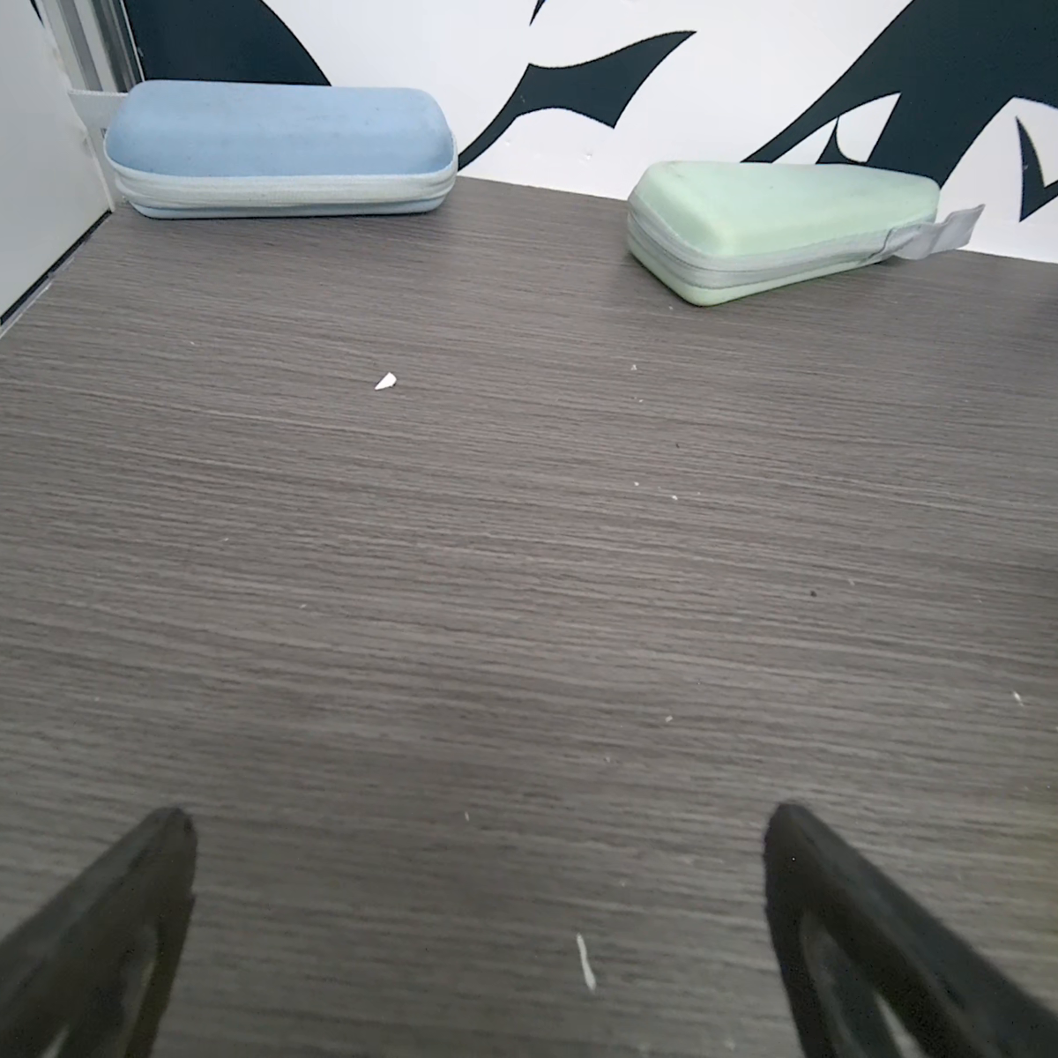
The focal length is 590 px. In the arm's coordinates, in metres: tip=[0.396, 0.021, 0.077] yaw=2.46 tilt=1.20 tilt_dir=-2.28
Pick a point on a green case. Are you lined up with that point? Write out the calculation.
Green case: pixel (735, 229)
Where the gripper would land if lowered straight down: (433, 932)
Offset right in the image ~ 0.141 m
Offset up in the image ~ 0.268 m
Image right, in the arm's axes = (cos(yaw), sin(yaw)) = (cos(2.46), sin(2.46)) = (-0.777, 0.630)
Image up, in the arm's axes = (-sin(yaw), cos(yaw)) = (-0.630, -0.777)
Move = offset right * image right + offset up * image up = 0.141 * (-0.777, 0.630) + 0.268 * (-0.630, -0.777) = (-0.278, -0.119) m
Target = tip + move = (0.396, 0.021) + (-0.278, -0.119) = (0.118, -0.098) m
Distance to move = sqrt((-0.278)**2 + (-0.119)**2) = 0.302 m
Lined up (within 0.02 m)? 0.302 >= 0.02, so no
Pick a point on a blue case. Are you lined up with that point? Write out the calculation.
Blue case: pixel (212, 148)
Where the gripper would land if lowered straight down: (433, 932)
Offset right in the image ~ -0.126 m
Offset up in the image ~ 0.322 m
Image right, in the arm's axes = (cos(yaw), sin(yaw)) = (cos(2.46), sin(2.46)) = (-0.777, 0.630)
Image up, in the arm's axes = (-sin(yaw), cos(yaw)) = (-0.630, -0.777)
Move = offset right * image right + offset up * image up = -0.126 * (-0.777, 0.630) + 0.322 * (-0.630, -0.777) = (-0.105, -0.330) m
Target = tip + move = (0.396, 0.021) + (-0.105, -0.330) = (0.291, -0.309) m
Distance to move = sqrt((-0.105)**2 + (-0.330)**2) = 0.346 m
Lined up (within 0.02 m)? 0.346 >= 0.02, so no
